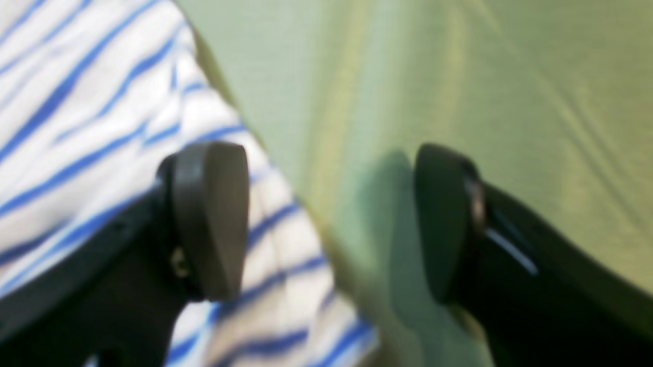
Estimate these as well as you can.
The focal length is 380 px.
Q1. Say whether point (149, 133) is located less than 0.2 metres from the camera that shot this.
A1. Yes.

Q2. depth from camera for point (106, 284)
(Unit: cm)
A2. 6.5 centimetres.

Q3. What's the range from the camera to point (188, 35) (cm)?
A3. 15.6 centimetres.

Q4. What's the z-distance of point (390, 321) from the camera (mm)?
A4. 111 millimetres.

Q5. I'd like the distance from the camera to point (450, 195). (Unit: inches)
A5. 3.4 inches.

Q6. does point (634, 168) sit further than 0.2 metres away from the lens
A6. No.

